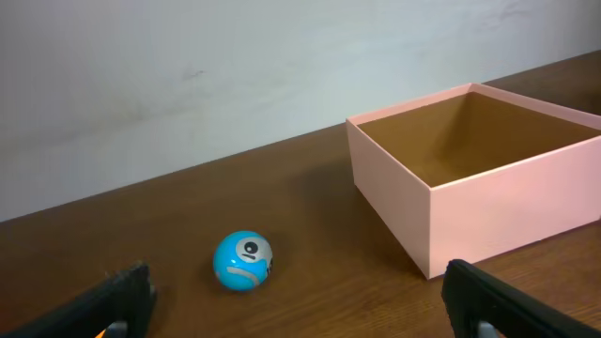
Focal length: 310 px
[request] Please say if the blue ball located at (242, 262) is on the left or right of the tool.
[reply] left
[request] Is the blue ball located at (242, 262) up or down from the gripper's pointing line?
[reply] down
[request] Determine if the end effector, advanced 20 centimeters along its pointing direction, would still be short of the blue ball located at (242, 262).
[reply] nope
